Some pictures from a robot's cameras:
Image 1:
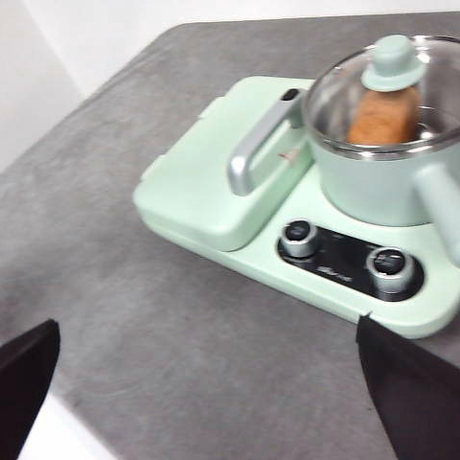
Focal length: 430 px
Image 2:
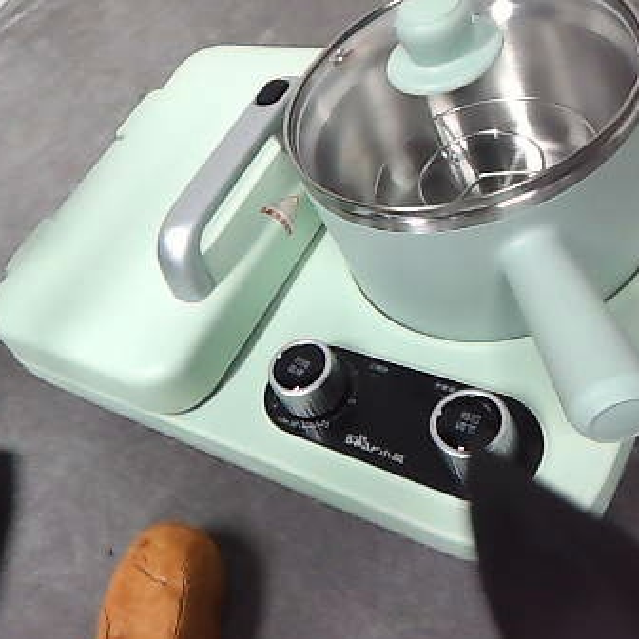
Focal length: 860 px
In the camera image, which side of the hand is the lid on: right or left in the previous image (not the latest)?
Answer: Right
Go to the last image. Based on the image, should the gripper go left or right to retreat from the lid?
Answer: Left
